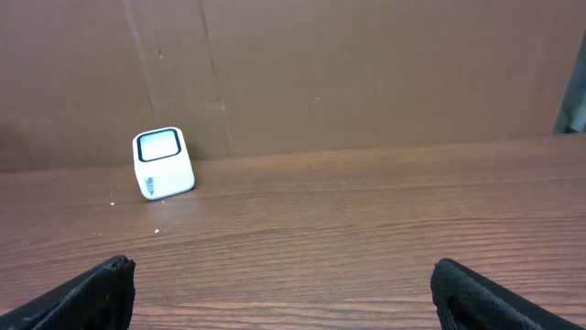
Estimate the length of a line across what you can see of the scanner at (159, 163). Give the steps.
True span ≈ 8.9 cm
Opposite edges: (135, 170), (188, 155)
Apparent span = √((188 - 135)² + (170 - 155)²) = 55 px
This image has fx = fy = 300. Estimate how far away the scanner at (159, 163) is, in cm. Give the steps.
Distance from the camera = focal length × true span / apparent span = 300 × 8.9 / 55 = 48.5 cm
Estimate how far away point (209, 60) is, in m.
0.564
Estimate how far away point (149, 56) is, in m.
0.568
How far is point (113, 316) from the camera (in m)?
0.084
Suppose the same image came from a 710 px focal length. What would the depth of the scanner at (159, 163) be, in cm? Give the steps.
Distance from the camera = focal length × true span / apparent span = 710 × 8.9 / 55 = 114.9 cm
